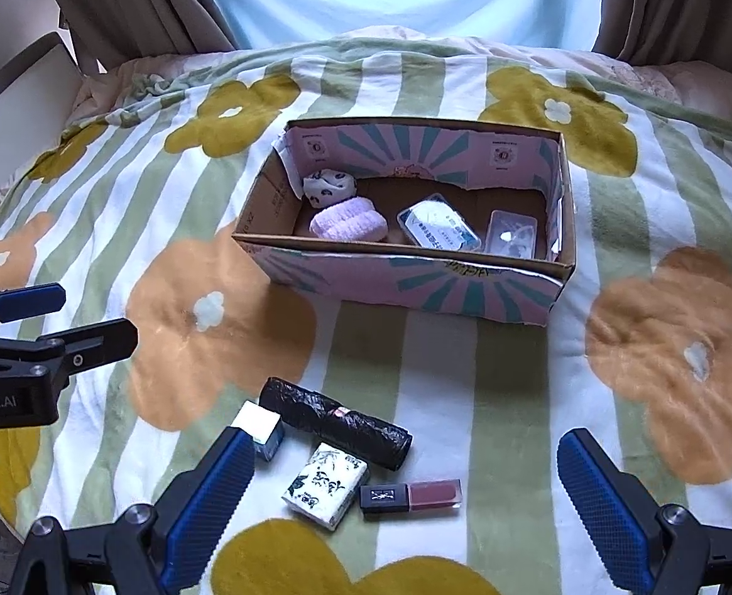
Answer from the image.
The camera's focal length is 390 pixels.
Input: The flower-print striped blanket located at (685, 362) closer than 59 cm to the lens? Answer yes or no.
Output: Yes
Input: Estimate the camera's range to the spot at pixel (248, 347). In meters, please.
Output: 0.398 m
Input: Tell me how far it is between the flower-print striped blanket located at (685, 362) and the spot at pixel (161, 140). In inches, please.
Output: 35.2 in
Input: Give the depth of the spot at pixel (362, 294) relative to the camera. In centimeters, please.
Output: 39.3 cm
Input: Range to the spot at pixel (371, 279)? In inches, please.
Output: 14.3 in
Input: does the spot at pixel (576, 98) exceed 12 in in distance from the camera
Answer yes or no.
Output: Yes
